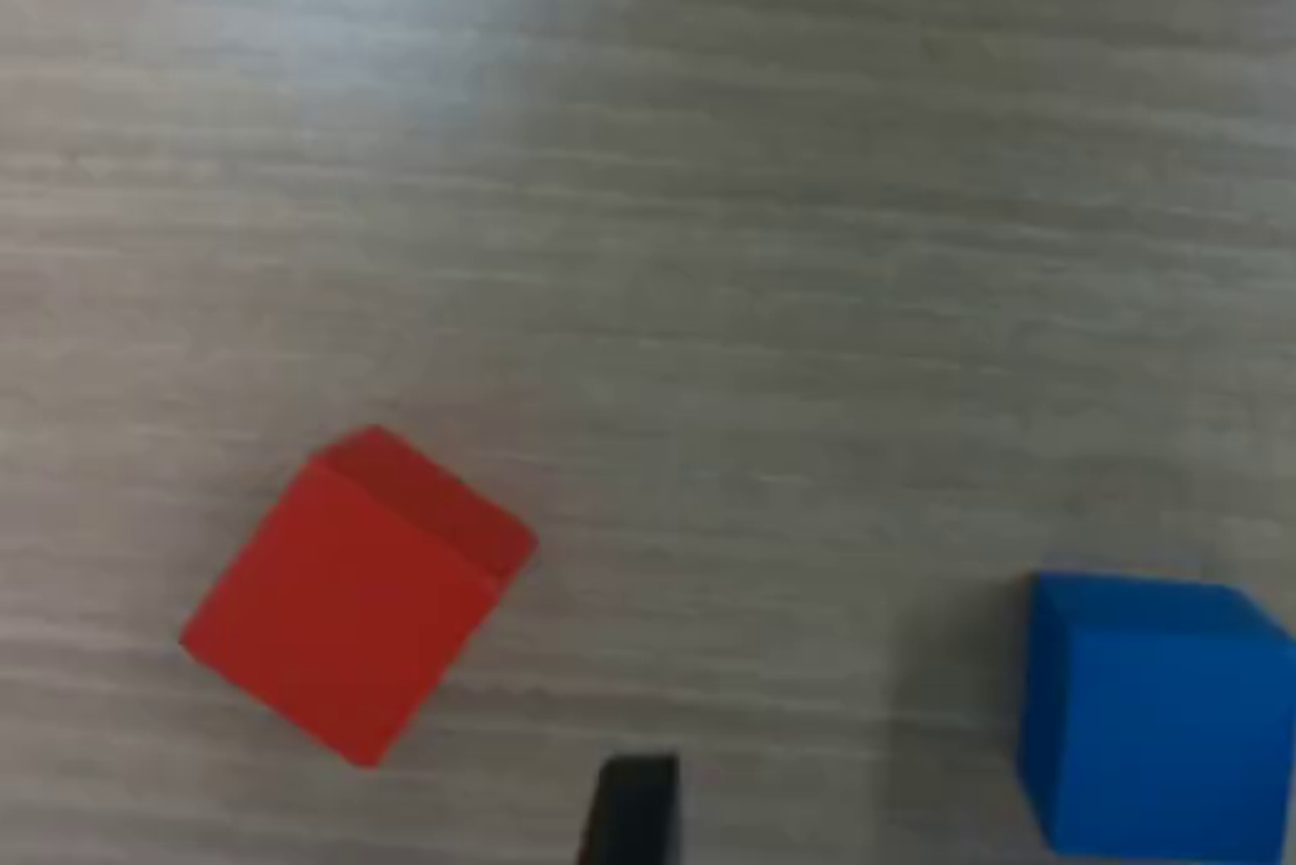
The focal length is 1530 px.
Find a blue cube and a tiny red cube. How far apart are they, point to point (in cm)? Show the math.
Blue cube: pixel (1164, 683), depth ≈ 16.8 cm
Tiny red cube: pixel (379, 562), depth ≈ 16.6 cm
Gap across the image ≈ 8.6 cm
Depth gap = 16.8 − 16.6 = 0.2 cm
Distance = √(gap across the image² + depth gap²) = √(8.6² + 0.2²) = 8.6 cm
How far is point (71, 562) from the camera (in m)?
0.19
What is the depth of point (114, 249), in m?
0.19
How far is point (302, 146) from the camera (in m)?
0.19
